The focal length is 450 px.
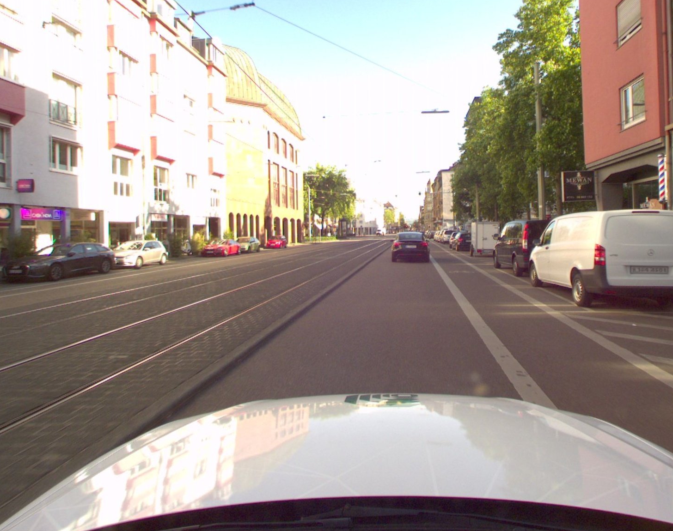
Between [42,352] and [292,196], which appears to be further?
[292,196]

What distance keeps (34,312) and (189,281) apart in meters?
5.30

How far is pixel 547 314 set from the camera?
7.97m

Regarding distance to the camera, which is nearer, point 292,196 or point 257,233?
point 257,233

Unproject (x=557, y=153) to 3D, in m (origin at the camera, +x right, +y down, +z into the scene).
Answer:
(12.29, -6.12, 23.42)

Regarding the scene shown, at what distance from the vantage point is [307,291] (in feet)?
36.8

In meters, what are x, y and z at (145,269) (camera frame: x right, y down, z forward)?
(-10.12, 0.12, 25.28)

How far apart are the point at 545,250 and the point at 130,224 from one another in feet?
83.0

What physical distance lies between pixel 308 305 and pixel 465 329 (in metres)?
3.34

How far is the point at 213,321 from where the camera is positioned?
789cm

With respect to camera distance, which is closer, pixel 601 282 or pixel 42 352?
pixel 42 352

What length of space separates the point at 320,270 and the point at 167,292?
266 inches

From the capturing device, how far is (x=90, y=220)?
1003 inches

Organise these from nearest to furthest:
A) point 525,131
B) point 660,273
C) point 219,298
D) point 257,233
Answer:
point 660,273, point 219,298, point 525,131, point 257,233

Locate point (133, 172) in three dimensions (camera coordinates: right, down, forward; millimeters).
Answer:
(-12250, -5701, 28268)

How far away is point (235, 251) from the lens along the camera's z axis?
37.3m

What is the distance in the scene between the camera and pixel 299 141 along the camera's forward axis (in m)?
68.2

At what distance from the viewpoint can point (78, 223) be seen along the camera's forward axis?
29.8 m

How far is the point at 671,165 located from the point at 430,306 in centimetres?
961

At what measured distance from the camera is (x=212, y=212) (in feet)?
128

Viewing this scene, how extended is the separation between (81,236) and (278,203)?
31.5 meters

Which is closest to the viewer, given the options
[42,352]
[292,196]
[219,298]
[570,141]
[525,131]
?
[42,352]

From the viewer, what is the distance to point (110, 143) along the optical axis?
25715 mm
